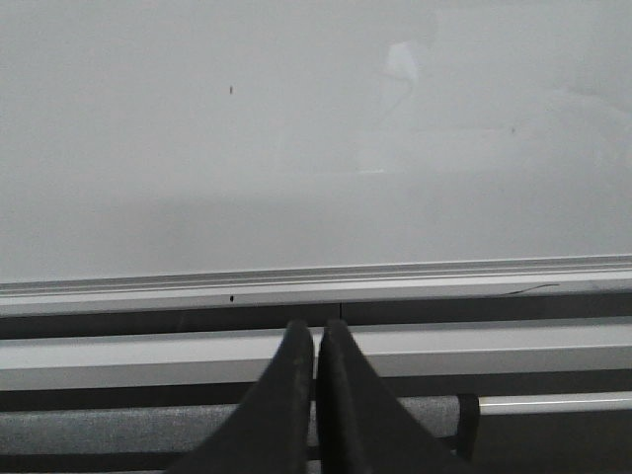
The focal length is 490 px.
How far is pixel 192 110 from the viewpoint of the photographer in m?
0.23

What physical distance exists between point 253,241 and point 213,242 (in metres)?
0.02

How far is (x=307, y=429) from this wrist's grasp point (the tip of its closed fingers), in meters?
0.04

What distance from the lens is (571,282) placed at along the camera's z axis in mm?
243

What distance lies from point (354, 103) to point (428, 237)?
0.274ft

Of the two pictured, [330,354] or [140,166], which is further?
[140,166]

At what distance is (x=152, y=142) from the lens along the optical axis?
0.24m

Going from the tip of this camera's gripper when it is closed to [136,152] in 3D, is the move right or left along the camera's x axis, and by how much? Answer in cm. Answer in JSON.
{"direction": "left", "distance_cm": 8.8}

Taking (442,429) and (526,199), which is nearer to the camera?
(526,199)

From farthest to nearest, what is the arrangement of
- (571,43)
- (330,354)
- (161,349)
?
(161,349)
(571,43)
(330,354)

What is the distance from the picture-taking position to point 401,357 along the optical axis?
0.28 meters

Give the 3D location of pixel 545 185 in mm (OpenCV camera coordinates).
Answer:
(114, -16, 245)

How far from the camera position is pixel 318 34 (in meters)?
0.22

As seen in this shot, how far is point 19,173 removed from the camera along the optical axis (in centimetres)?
24.6

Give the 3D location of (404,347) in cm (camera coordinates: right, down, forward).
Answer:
(4.8, 7.2, 27.0)

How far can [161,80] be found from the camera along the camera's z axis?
22.8 centimetres

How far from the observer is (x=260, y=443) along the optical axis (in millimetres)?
66

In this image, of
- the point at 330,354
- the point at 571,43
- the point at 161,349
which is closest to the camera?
the point at 330,354

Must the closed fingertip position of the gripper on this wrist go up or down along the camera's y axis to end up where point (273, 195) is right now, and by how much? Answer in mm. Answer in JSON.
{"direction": "up", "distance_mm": 45}

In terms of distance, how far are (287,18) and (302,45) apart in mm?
13

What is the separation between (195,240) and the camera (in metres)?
0.26

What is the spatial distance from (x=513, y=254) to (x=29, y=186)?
0.25 m

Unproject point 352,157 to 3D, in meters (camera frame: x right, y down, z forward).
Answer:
(0.018, -0.030, 0.241)

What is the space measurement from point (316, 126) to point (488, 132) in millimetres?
82

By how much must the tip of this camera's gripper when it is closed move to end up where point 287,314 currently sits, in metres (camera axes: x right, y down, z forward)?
(-0.015, 0.020, 0.149)

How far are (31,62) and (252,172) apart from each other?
11.0 cm
